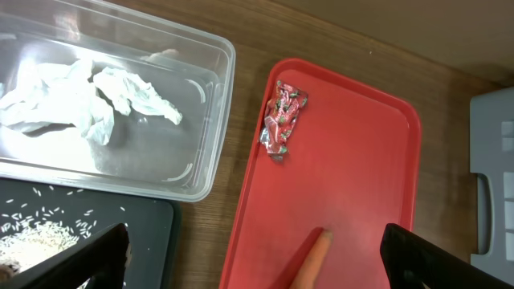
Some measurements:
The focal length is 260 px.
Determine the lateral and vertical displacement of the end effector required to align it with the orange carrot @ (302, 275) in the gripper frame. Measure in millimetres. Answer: Aligning the claw with the orange carrot @ (302, 275) in the gripper frame takes 63mm to the right and 251mm down.
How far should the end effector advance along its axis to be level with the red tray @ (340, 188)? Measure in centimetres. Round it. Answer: Close to 28cm.
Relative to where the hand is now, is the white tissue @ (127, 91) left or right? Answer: Easy: left.
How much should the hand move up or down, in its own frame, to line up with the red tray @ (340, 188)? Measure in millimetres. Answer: For the arm to point straight at the red tray @ (340, 188), its up/down shift in the end effector's frame is 176mm down.
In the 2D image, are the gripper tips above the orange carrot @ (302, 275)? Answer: Yes.
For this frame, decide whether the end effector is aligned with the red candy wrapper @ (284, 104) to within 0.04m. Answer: No.
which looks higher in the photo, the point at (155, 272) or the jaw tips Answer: The jaw tips are higher in the photo.
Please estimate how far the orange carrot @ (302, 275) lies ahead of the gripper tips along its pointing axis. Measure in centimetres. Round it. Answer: Looks like 17cm.
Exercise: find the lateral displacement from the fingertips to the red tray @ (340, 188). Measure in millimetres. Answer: Should be 134mm to the right.
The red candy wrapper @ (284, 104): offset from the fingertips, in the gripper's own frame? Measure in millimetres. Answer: Go 42mm to the right, 49mm down and 316mm forward.
